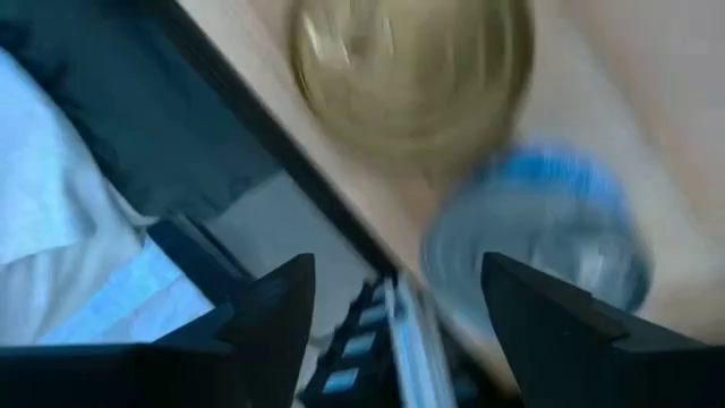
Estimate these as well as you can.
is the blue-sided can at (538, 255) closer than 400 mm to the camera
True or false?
true
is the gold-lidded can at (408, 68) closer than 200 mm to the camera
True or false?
true
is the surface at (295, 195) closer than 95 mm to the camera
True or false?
false
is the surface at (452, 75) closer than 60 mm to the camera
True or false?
false
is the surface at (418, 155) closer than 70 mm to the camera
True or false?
false
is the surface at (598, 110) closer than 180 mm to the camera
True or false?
true
